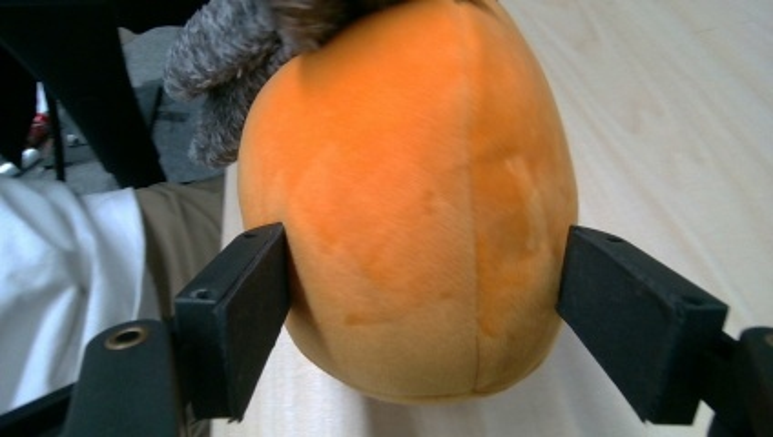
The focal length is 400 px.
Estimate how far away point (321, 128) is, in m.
0.098
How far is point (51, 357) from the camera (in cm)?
21.7
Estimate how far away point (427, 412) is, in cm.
15.5
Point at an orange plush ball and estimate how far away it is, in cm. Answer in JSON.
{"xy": [407, 164], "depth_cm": 7.9}
